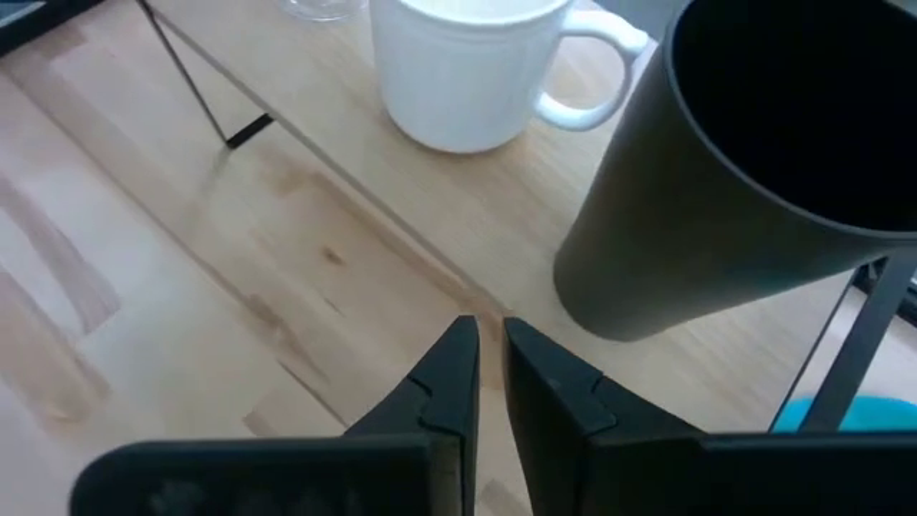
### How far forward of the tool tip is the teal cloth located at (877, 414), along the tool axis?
approx. 18.6 cm

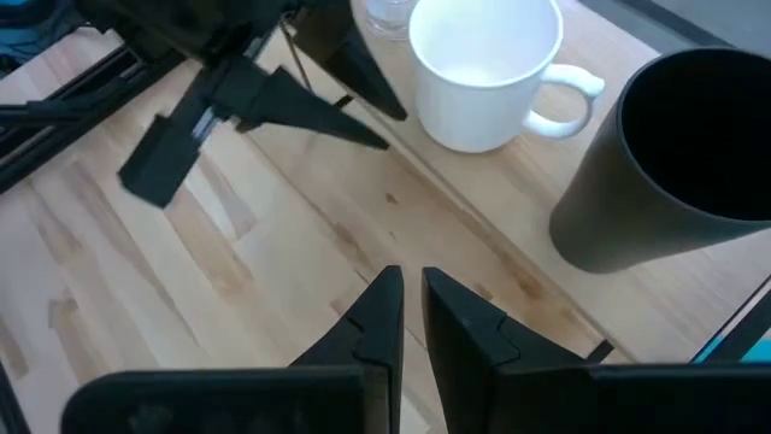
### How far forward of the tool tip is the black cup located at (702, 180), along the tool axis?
approx. 9.5 cm

